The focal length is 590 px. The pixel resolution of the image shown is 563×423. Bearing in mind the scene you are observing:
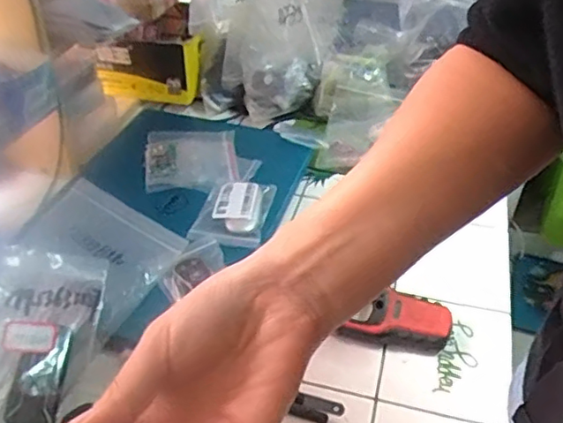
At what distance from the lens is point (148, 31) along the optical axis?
30.03 inches

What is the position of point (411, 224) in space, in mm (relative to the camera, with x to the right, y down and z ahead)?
(63, 6, 285)

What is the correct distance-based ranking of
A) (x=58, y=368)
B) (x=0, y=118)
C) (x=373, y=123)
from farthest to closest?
(x=373, y=123), (x=0, y=118), (x=58, y=368)

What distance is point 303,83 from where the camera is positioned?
76.1 cm

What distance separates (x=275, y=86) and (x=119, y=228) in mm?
323

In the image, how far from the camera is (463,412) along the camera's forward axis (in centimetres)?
46.2

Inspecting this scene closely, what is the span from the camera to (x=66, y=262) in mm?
487

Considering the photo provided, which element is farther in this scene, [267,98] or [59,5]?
[267,98]

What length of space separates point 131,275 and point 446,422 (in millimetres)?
282

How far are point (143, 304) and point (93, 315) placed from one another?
4.0cm

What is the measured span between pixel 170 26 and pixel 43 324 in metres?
0.48

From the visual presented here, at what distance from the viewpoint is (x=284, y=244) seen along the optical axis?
276 mm

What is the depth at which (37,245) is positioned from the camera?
48.9 cm

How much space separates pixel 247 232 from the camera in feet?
1.85

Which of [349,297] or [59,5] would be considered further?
[59,5]

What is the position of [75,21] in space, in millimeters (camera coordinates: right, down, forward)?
(-208, -192, 591)

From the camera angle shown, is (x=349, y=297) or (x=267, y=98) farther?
(x=267, y=98)

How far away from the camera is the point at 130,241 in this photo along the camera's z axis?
1.722 feet

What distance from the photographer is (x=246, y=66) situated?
2.486ft

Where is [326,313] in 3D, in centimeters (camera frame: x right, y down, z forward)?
(2.0, 4.6, 26.3)

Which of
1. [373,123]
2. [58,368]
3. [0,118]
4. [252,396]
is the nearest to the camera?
[252,396]

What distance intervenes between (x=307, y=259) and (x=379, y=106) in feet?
1.75

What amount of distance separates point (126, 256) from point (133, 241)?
18 mm
